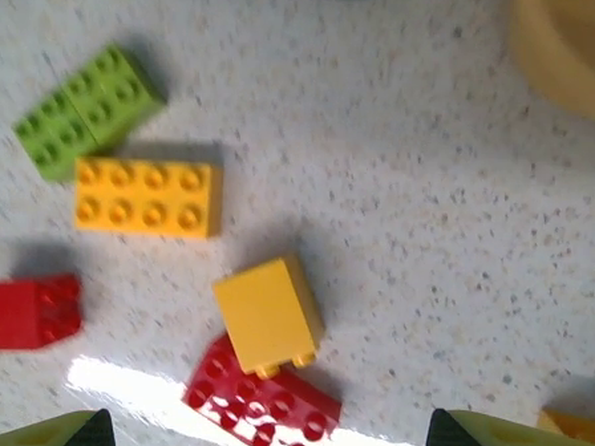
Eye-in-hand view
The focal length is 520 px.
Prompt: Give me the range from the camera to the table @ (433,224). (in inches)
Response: 8.7 inches

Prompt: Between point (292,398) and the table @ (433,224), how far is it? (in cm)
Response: 9.3 centimeters

